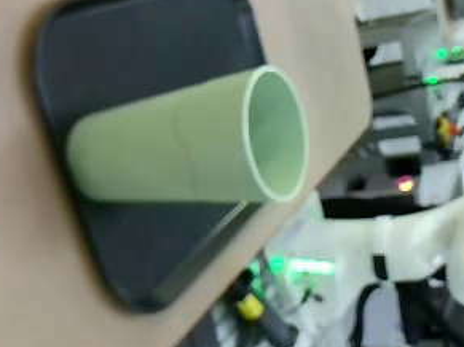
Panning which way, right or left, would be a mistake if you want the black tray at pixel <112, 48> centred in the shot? Right.
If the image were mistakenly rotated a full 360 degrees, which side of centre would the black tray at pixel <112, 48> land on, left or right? Left.
